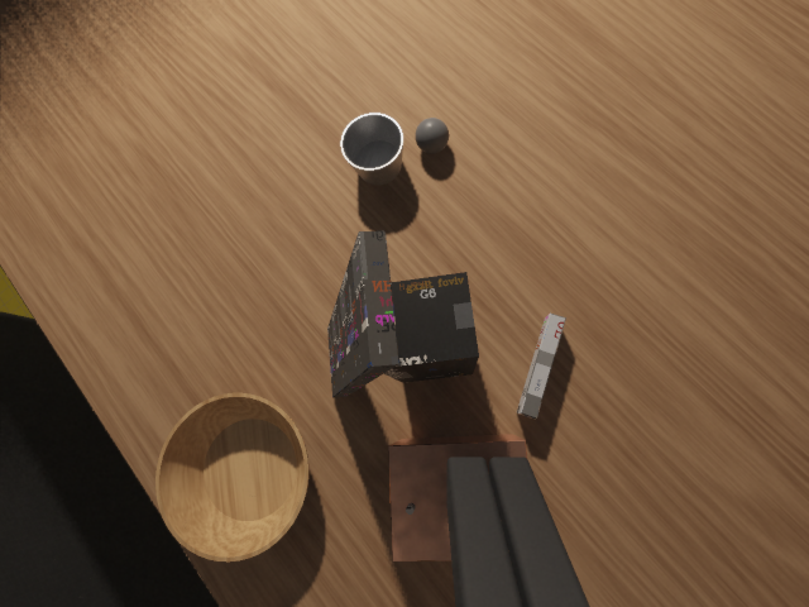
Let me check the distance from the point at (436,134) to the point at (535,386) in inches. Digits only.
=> 8.1
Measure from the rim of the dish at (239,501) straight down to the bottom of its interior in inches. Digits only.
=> 1.2
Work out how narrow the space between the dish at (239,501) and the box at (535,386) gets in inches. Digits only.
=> 5.8
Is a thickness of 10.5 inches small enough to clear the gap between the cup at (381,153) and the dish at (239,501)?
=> no
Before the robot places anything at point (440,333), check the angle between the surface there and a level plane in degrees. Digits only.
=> 0
